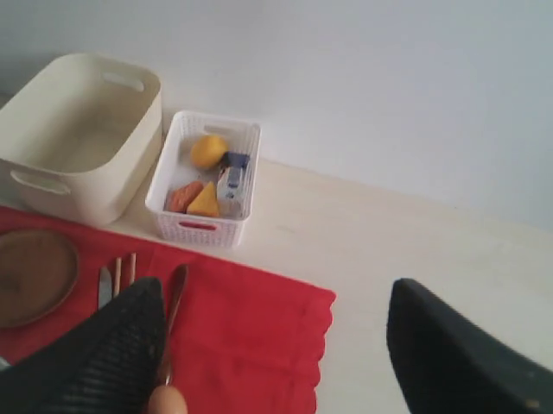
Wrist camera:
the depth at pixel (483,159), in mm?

663 millimeters

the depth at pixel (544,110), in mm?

572 millimeters

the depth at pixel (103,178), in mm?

562 millimeters

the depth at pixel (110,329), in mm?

87 millimeters

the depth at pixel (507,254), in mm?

714 millimeters

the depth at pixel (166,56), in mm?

661 millimeters

